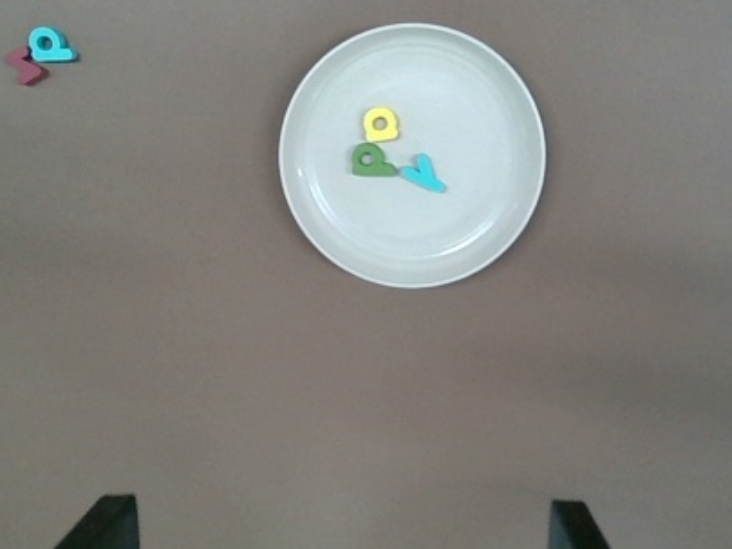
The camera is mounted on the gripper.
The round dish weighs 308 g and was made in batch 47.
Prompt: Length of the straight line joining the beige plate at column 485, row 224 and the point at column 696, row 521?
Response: 0.343 meters

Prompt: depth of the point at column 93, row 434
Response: 0.652 meters

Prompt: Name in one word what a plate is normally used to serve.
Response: Food

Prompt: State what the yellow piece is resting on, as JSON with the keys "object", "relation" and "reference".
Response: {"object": "yellow piece", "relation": "on", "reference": "plate"}

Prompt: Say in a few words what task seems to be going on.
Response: Sorting or moving small colourful toy pieces

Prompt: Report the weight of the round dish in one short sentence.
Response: The round dish weighs 308 g.

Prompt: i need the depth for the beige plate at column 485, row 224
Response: 0.545 meters

